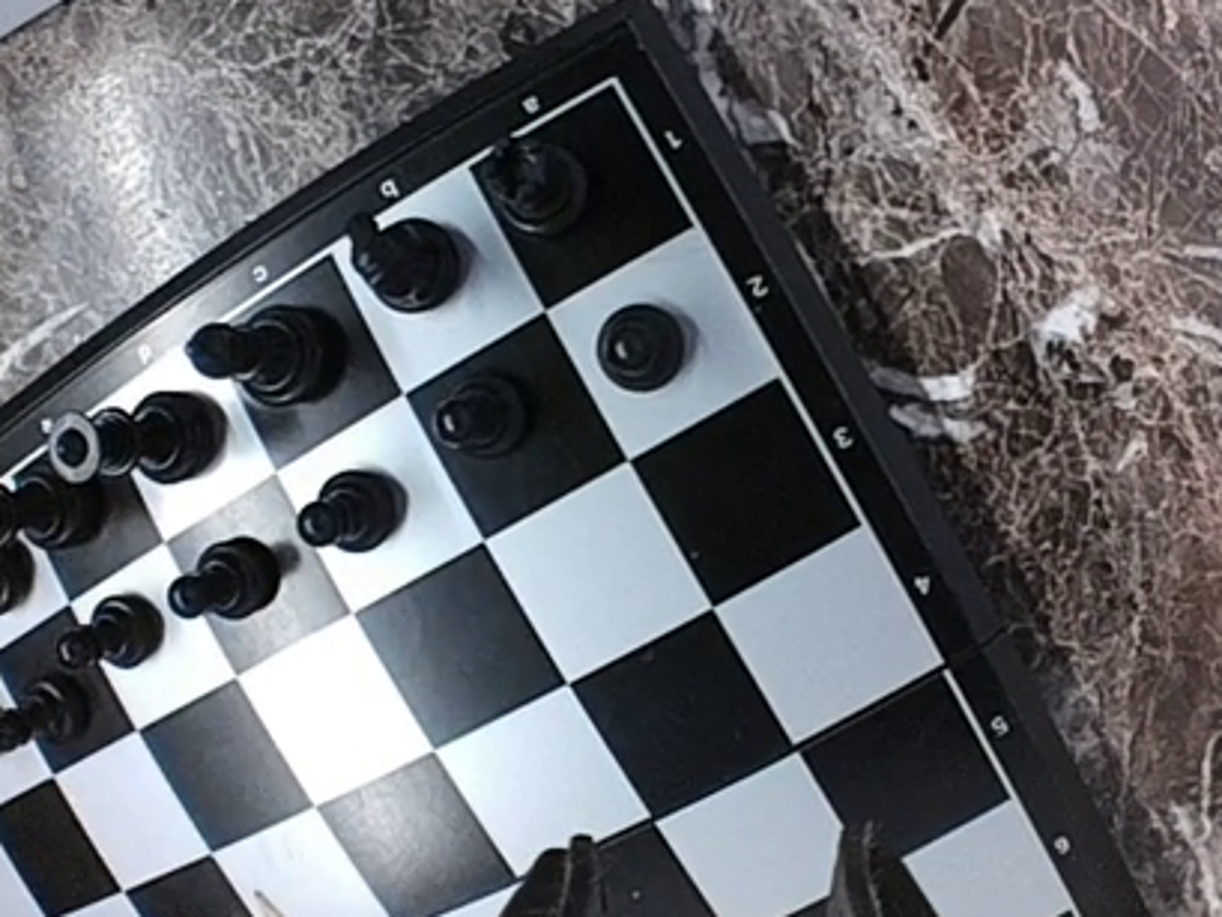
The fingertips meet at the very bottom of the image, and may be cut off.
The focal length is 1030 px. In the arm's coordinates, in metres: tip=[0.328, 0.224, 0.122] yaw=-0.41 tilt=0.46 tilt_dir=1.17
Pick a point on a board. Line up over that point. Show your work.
Board: pixel (691, 631)
Spot straight below the gripper: (722, 656)
Error right in the image ≈ -0.006 m
Error up in the image ≈ 0.005 m
Image right, in the arm's axes = (cos(yaw), sin(yaw)) = (cos(-0.41), sin(-0.41)) = (0.917, -0.399)
Image up, in the arm's axes = (-sin(yaw), cos(yaw)) = (0.399, 0.917)
Move = error right * image right + error up * image up = -0.006 * (0.917, -0.399) + 0.005 * (0.399, 0.917) = (-0.004, 0.007) m
Target = tip + move = (0.328, 0.224) + (-0.004, 0.007) = (0.324, 0.231) m
Length of the move = sqrt((-0.004)^2 + 0.007^2) = 0.008 m
Lined up before the move (within 0.02 m)? 0.008 < 0.02, so yes
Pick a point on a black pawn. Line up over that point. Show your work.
Black pawn: pixel (354, 518)
Spot straight below the gripper: (722, 656)
Error right in the image ≈ -0.066 m
Error up in the image ≈ 0.027 m
Image right, in the arm's axes = (cos(yaw), sin(yaw)) = (cos(-0.41), sin(-0.41)) = (0.917, -0.399)
Image up, in the arm's axes = (-sin(yaw), cos(yaw)) = (0.399, 0.917)
Move = error right * image right + error up * image up = -0.066 * (0.917, -0.399) + 0.027 * (0.399, 0.917) = (-0.050, 0.051) m
Target = tip + move = (0.328, 0.224) + (-0.050, 0.051) = (0.278, 0.275) m
Length of the move = sqrt((-0.050)^2 + 0.051^2) = 0.071 m
Lined up before the move (within 0.02 m)? 0.071 >= 0.02, so no
